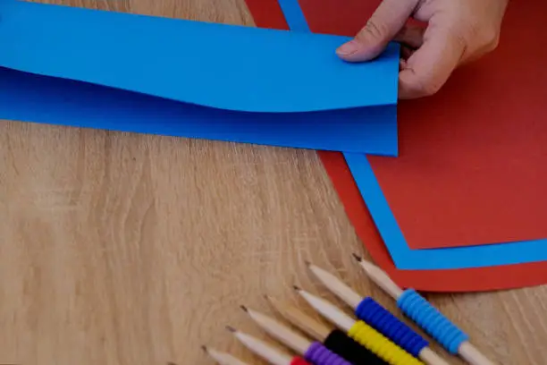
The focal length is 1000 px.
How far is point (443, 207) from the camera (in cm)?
50.9
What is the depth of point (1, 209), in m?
0.489
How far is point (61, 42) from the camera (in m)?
0.523
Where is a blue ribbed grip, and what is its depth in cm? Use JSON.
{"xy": [432, 320], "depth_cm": 45.9}
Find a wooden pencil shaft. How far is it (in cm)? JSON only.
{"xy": [281, 332], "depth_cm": 44.7}
